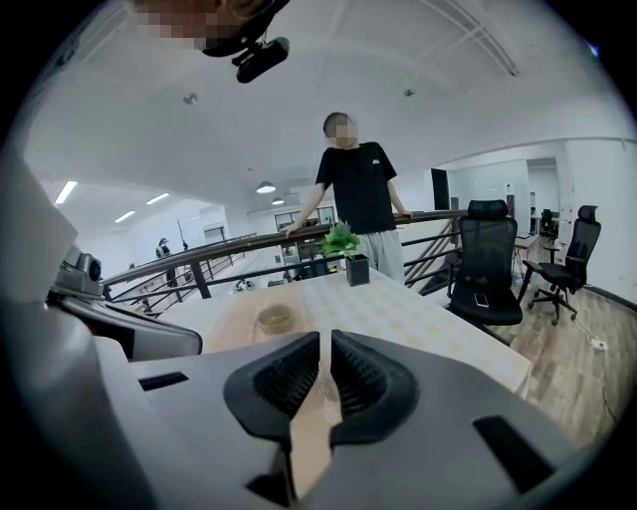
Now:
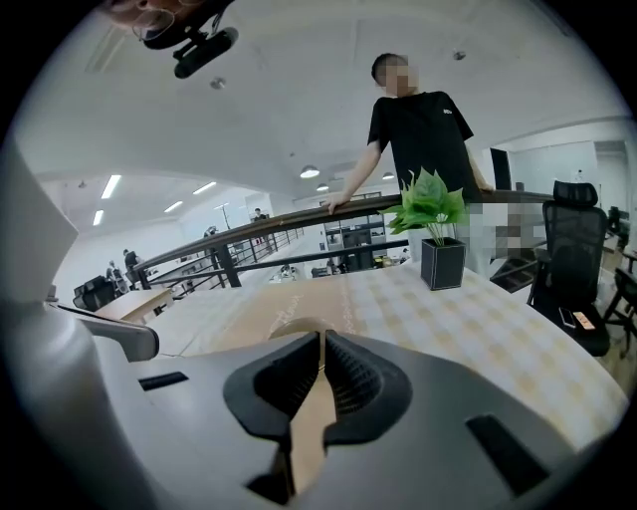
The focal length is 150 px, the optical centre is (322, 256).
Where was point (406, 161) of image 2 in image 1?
[342, 201]
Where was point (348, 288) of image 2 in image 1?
[301, 292]
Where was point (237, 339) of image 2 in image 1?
[232, 327]
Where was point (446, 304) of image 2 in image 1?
[358, 293]
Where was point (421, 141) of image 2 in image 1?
[351, 187]
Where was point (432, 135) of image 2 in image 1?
[360, 183]
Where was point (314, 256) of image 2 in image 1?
[271, 270]
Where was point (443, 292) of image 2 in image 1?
[358, 287]
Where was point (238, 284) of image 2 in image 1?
[208, 296]
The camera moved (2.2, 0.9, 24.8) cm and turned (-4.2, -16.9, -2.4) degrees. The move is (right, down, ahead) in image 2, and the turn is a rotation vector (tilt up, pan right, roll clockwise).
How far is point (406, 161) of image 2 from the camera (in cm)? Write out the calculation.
Same point in image 1: (342, 201)
Lens distortion: too large to triangulate
Depth ~ 49.4 cm
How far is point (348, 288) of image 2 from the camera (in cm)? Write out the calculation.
Same point in image 1: (301, 292)
Lens distortion: small
With the camera's turn undone = (301, 292) rotated by (4.2, 16.9, 2.4) degrees = (344, 281)
Parallax in y = 281 - 288 = -7 px, too small to triangulate
Depth ~ 44.8 cm
